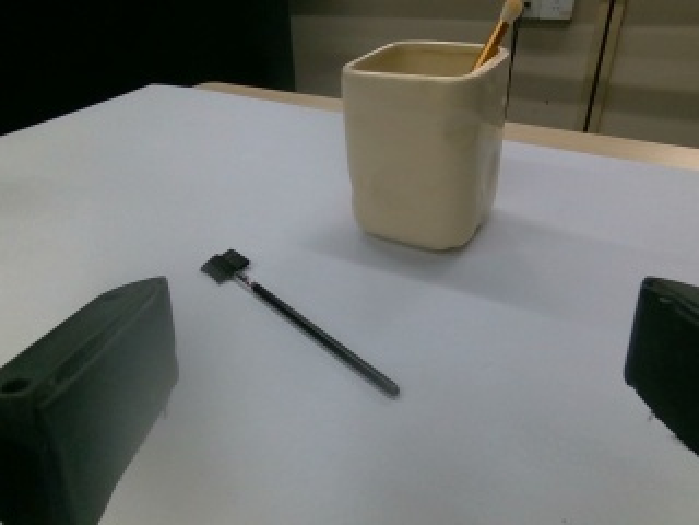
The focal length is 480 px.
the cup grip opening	0.097 metres.
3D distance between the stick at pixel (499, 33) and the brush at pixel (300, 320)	0.204 metres.
